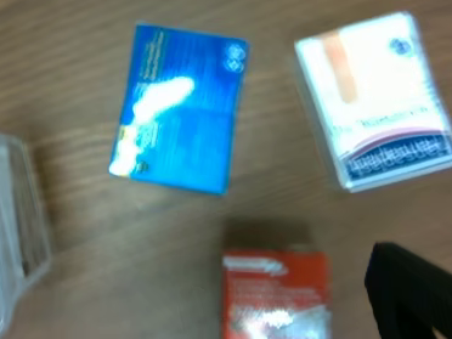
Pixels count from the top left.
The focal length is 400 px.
Quick check: width of the blue box at 175,130? Roughly is fine. Don't use digits.
eight centimetres

Kindly provide the distance between the red box at 276,280 and the blue box at 175,130. Roughly is fine. Don't use digits.
twelve centimetres

Can you estimate how long the blue box at 175,130 is? Roughly is fine. Don't use digits.
eleven centimetres

